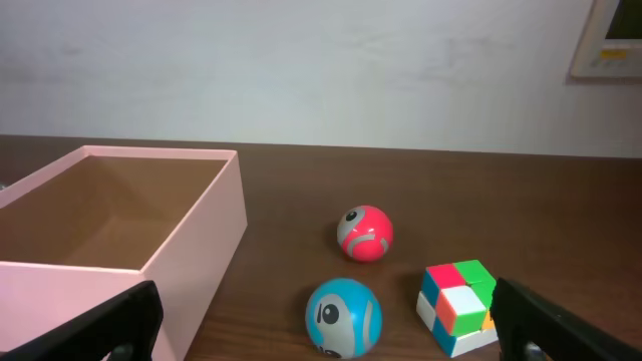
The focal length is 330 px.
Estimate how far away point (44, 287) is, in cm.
21.4
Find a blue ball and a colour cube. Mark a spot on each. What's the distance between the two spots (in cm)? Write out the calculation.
Blue ball: at (344, 309), depth ≈ 23.4 cm
Colour cube: at (457, 286), depth ≈ 25.9 cm
Difference in the image plane ≈ 9.3 cm
Depth difference = 25.9 - 23.4 = 2.5 cm
Straight-line distance = √(difference in the image plane² + depth difference²) = √(9.3² + 2.5²) = 9.6 cm
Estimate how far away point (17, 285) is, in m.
0.216
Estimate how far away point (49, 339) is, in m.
0.065
